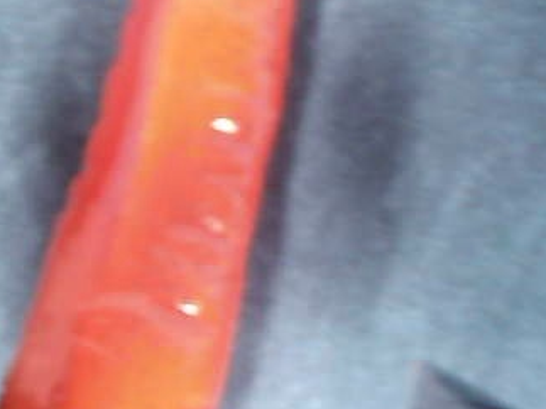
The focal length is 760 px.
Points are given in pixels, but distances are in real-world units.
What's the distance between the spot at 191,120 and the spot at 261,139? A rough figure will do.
My estimate is 12 millimeters.
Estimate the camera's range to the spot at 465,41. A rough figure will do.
145 millimeters, roughly.
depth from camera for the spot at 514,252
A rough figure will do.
It's about 148 millimeters away.
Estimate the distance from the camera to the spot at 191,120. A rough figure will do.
It's about 123 millimeters away.
